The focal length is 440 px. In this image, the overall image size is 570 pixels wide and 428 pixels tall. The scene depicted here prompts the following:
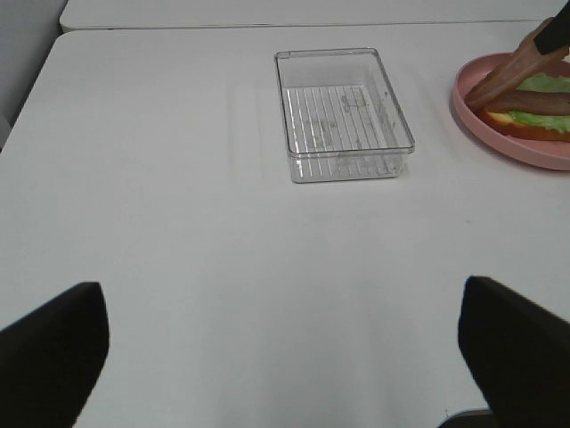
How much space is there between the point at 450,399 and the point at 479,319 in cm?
26.8

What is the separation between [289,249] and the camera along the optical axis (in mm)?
424

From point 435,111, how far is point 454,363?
1.061 feet

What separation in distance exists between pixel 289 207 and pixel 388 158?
0.117 metres

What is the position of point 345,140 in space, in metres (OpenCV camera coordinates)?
(0.074, -0.064, 0.526)

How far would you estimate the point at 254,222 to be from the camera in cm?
44.5

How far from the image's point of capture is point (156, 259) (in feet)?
1.363

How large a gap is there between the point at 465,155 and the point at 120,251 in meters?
0.388

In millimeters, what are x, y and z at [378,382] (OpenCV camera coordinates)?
(74, 146, 343)

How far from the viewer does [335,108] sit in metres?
0.566

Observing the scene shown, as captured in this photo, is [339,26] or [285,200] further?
[339,26]

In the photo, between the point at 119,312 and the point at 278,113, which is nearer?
the point at 119,312

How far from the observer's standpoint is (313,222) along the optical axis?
0.446m

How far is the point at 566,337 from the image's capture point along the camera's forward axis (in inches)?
3.39

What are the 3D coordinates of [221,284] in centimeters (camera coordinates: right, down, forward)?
(-5.6, 8.2, 39.8)

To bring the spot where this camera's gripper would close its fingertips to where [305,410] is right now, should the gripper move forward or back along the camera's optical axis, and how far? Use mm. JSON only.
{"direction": "forward", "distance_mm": 209}

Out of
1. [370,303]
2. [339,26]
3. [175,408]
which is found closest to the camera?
[175,408]

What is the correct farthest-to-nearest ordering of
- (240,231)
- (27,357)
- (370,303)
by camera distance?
1. (240,231)
2. (370,303)
3. (27,357)

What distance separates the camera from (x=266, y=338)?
0.366 m

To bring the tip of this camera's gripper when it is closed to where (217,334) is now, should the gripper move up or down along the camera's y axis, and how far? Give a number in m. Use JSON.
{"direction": "down", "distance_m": 0.085}

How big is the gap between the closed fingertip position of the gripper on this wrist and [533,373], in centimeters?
6.0

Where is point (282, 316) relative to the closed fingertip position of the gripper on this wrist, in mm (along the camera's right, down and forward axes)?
(0, 73, 257)

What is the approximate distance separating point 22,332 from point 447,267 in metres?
0.386

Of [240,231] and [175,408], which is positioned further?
[240,231]

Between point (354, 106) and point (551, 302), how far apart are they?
0.310 m

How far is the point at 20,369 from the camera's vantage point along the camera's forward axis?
8.3 cm

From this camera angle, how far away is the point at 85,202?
1.506ft
